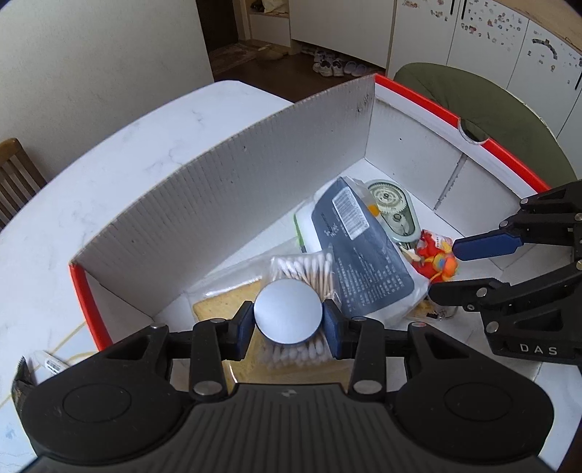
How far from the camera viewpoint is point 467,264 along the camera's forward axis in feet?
0.704

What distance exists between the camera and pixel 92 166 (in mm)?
327

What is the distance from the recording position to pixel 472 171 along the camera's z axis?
0.180m

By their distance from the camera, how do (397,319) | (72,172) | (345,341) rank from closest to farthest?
(345,341)
(397,319)
(72,172)

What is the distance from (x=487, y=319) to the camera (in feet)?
0.357

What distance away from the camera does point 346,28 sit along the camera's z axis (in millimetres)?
1489

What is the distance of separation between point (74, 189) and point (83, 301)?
311mm

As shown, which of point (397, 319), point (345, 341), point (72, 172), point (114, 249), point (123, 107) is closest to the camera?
point (345, 341)

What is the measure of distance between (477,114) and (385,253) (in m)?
0.420

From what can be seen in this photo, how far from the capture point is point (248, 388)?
6.1 cm

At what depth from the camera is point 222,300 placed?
184 mm

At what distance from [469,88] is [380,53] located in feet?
5.030

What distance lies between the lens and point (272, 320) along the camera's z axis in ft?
0.454

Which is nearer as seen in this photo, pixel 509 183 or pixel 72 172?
pixel 509 183

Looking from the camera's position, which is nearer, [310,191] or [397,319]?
[397,319]

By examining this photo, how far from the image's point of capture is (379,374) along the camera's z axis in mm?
65

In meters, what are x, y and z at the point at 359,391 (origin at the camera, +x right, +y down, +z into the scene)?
(0.018, 0.037, 0.059)

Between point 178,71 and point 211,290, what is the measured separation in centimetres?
110.3

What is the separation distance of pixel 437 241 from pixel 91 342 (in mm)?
320

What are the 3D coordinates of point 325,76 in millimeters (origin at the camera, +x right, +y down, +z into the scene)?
(290, -1297, 1846)

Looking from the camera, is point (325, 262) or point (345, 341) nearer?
point (345, 341)

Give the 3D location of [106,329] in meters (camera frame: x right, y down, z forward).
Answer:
(-0.090, 0.043, 0.108)

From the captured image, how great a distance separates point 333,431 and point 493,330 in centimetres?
10.5
